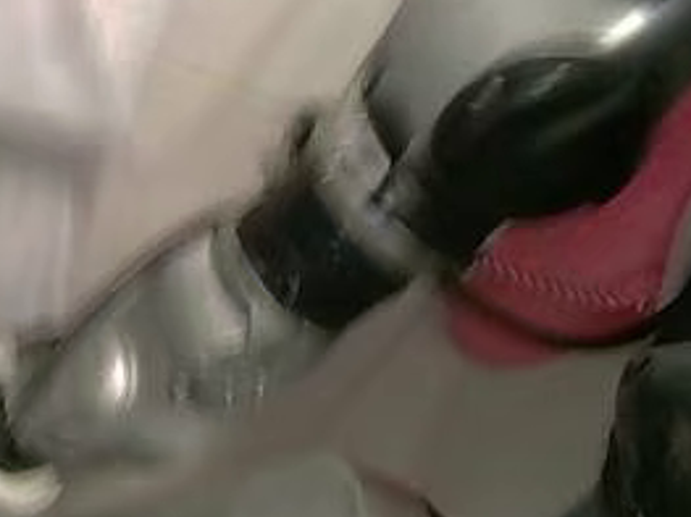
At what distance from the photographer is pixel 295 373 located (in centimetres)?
33.1

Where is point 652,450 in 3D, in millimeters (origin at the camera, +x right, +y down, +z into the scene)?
(27, 17, 100)

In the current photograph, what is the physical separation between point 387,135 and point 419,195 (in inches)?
0.70

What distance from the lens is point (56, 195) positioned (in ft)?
1.442

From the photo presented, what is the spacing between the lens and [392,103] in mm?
284

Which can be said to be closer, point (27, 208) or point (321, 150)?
point (321, 150)

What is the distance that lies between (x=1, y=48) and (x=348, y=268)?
17.4cm

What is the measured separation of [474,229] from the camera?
29.1 cm

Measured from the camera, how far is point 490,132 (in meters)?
0.269

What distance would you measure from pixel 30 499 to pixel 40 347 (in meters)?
0.054

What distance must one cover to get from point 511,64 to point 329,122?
60 millimetres

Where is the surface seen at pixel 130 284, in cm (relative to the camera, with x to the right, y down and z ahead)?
(-6.8, 0.8, 33.4)

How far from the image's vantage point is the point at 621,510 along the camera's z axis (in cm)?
10.6

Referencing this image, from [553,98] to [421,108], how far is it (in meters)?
0.033

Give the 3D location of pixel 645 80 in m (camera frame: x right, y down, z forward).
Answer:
(0.069, -0.042, 0.266)

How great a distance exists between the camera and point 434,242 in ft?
0.971

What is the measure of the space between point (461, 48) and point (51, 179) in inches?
8.74

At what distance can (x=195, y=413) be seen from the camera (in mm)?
335

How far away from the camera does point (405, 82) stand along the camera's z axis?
0.281m
